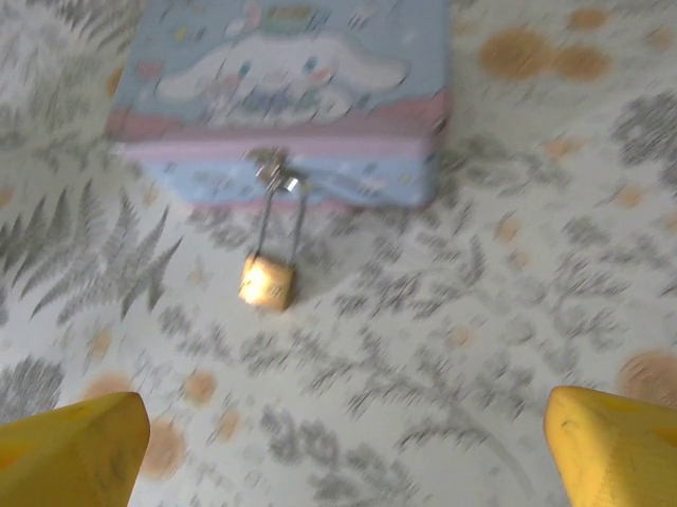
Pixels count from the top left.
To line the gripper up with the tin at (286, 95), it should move 1.1 in to the left and 2.2 in up.
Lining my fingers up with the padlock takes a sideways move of 1.6 in to the left.
